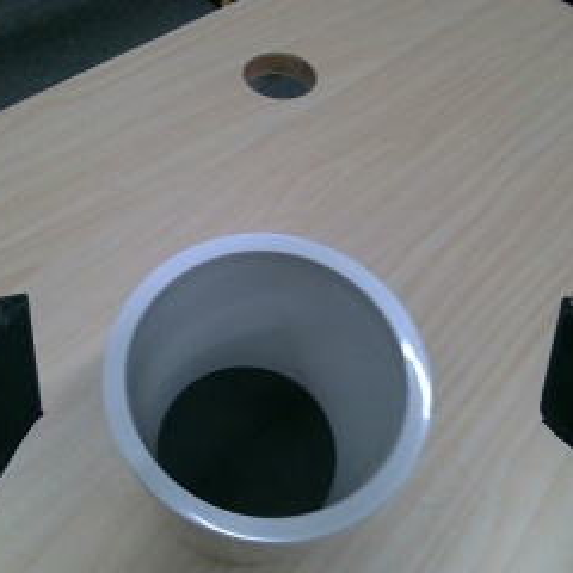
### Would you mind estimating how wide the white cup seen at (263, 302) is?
about 8.5 cm

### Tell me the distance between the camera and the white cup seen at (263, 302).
about 18.3 cm

